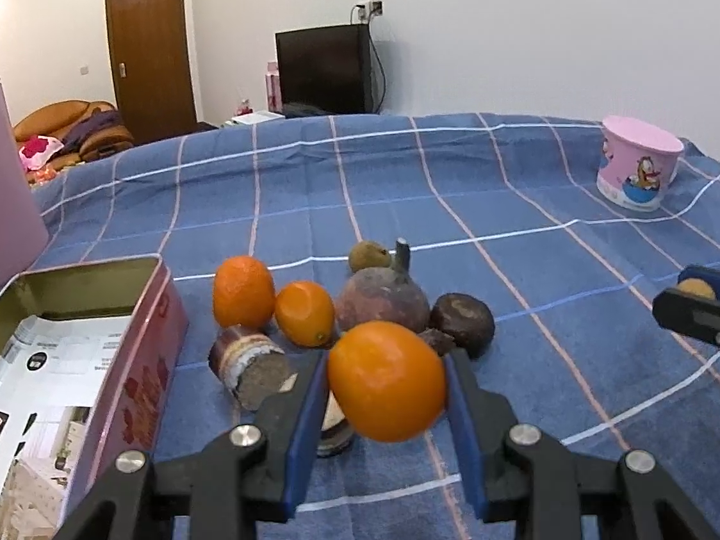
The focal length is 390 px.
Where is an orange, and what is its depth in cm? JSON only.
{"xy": [387, 380], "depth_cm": 10.5}
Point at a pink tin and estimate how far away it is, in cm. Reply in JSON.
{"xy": [640, 152], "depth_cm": 33.3}
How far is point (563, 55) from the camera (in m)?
0.98
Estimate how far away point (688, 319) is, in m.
0.12
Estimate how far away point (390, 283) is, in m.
0.20
